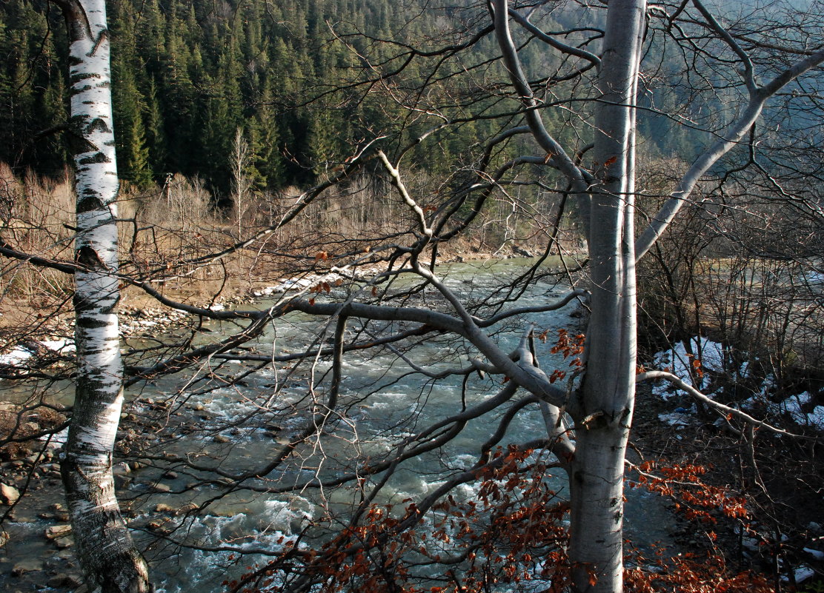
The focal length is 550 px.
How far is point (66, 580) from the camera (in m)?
5.77
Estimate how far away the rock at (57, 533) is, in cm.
653.1
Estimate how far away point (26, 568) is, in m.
5.99
